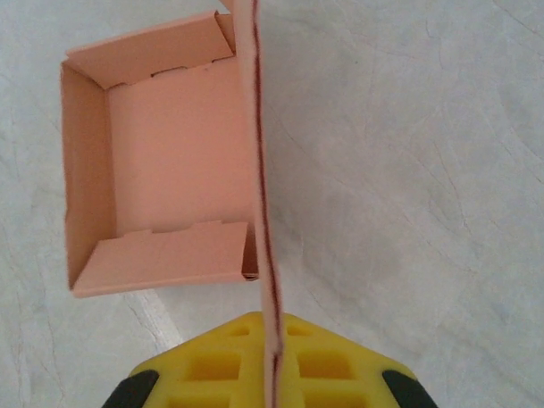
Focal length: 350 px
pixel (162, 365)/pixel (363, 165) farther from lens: Pixel (363, 165)
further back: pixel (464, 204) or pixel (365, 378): Pixel (464, 204)
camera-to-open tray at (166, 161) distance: 23.5 cm
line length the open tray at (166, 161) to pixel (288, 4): 13.3 cm
